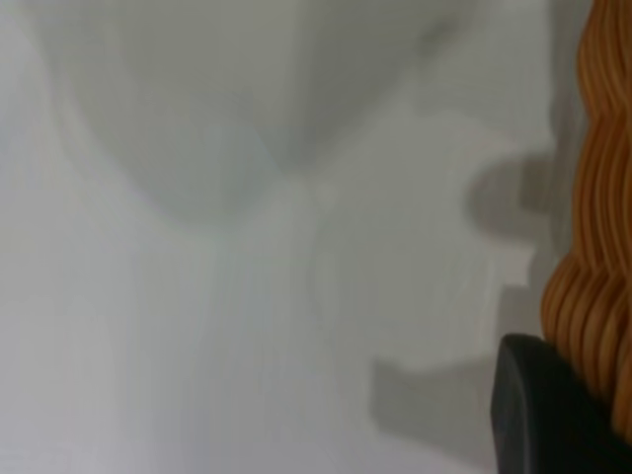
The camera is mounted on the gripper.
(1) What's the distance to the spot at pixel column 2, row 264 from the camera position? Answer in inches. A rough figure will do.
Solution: 11in
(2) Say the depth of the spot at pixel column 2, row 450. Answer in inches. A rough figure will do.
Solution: 11in
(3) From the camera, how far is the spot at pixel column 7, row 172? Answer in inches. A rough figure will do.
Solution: 11in
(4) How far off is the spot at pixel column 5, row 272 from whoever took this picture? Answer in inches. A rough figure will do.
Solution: 11in
